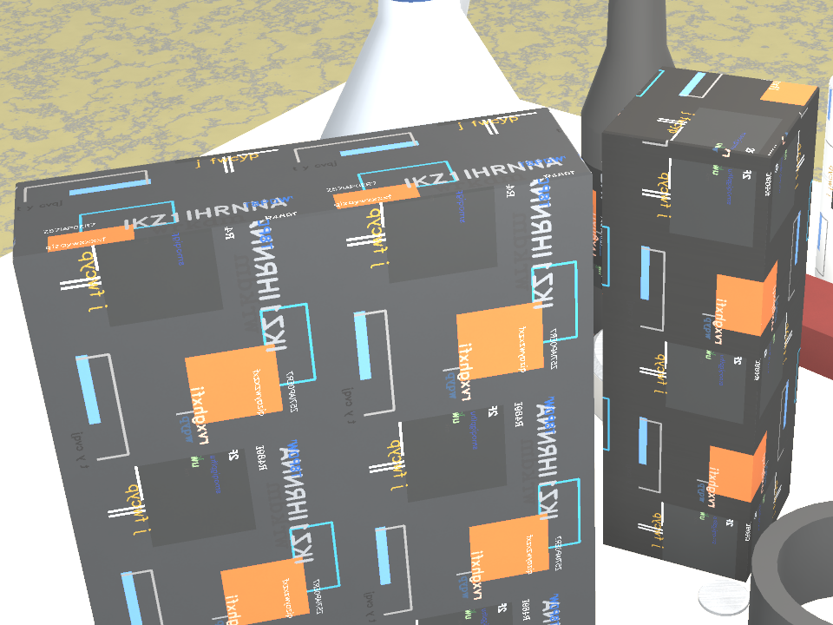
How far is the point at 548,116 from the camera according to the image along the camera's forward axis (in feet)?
1.844

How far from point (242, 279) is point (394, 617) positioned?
6.34 inches

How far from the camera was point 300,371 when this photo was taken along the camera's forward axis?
0.540 metres

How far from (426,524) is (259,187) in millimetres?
143

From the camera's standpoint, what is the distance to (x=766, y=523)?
0.759 meters

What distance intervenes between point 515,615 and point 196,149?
2.176 meters

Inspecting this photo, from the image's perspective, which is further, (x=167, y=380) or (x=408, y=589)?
(x=408, y=589)

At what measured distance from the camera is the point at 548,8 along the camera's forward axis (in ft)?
10.411

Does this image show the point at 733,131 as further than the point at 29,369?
No

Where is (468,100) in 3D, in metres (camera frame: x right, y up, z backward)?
(0.020, 0.080, -0.602)

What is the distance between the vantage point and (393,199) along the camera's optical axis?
51.6cm

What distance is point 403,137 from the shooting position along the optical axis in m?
0.555

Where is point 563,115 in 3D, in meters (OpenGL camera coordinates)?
(0.111, 0.149, -1.198)

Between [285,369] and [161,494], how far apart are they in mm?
65

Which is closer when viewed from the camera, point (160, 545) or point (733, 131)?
point (160, 545)

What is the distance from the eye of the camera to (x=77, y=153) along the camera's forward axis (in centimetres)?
273.4

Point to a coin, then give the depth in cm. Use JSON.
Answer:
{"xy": [724, 597], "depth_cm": 73.3}

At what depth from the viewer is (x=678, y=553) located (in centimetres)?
75.4
